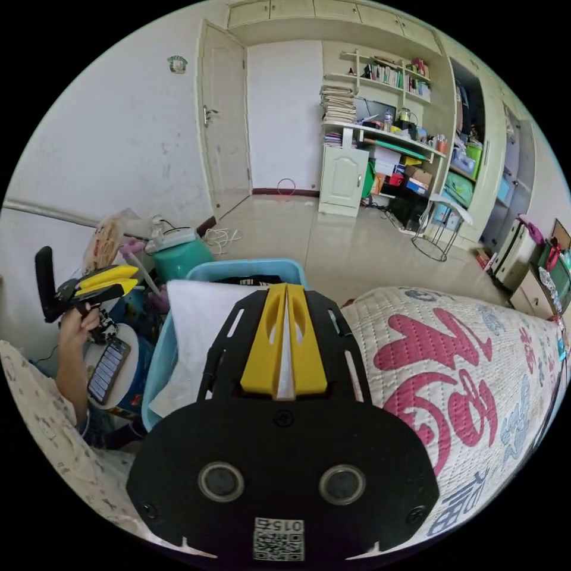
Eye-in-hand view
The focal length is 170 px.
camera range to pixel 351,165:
1.3 meters
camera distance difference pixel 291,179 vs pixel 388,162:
0.7 meters
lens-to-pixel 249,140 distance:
1.6 meters
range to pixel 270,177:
2.0 meters
